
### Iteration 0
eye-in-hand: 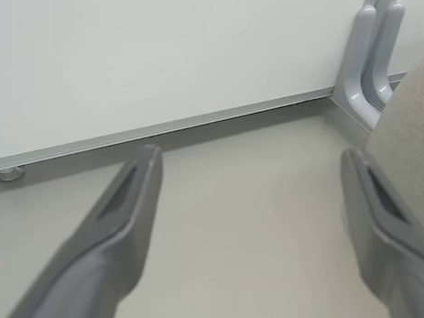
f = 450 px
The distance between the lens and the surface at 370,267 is 8.7 cm.

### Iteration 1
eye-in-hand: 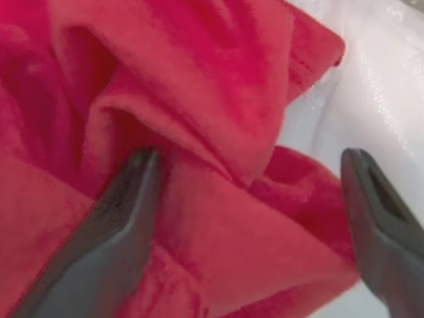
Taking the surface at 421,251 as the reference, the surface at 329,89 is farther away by 7.7 cm.
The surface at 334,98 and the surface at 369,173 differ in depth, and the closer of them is the surface at 369,173.
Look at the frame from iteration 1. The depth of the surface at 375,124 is 15.3 cm.
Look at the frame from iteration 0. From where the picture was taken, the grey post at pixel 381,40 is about 75.9 cm away.

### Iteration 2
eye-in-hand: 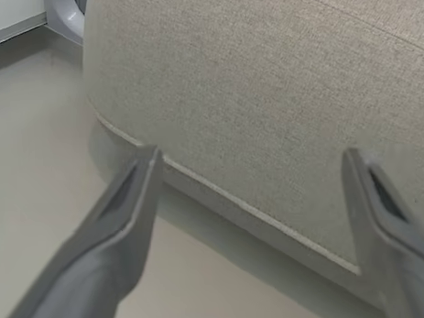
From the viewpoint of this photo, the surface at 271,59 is 34.3 cm away.
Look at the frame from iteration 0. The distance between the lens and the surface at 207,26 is 59.2 cm.
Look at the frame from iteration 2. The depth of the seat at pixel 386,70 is 31.3 cm.
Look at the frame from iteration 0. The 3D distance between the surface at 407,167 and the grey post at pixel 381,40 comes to 35.3 cm.
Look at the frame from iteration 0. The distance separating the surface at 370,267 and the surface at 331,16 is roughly 66.3 cm.
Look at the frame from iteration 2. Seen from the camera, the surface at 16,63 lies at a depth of 71.3 cm.
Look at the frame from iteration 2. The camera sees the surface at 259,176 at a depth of 40.8 cm.
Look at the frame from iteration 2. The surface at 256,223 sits 46.0 cm from the camera.
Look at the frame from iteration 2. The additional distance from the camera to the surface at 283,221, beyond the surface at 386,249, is 34.8 cm.
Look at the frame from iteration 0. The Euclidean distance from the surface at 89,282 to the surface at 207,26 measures 55.4 cm.
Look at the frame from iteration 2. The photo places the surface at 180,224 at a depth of 55.9 cm.
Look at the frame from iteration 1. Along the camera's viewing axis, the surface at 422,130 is 15.2 cm out.
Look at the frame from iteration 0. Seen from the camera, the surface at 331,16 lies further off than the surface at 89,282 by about 60.6 cm.
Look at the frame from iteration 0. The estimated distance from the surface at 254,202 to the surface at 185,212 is 10.8 cm.
